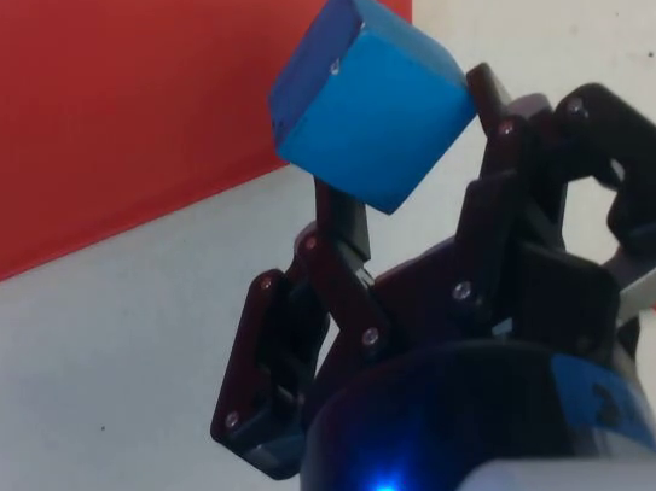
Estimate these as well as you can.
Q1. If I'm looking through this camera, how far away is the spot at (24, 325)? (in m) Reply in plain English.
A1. Relative to the camera, the spot at (24, 325) sits at a depth of 0.441 m.

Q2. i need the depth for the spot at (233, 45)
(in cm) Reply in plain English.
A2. The camera is separated from the spot at (233, 45) by 36.8 cm.

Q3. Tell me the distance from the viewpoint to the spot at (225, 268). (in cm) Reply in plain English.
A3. The spot at (225, 268) lies at roughly 43.7 cm from the camera.

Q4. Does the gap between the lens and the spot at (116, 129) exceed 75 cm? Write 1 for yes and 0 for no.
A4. 0

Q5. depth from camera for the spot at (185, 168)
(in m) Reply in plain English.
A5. The spot at (185, 168) sits 0.400 m from the camera.

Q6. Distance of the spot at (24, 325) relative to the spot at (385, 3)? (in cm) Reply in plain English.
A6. The distance from the spot at (385, 3) to the spot at (24, 325) is 28.1 cm.

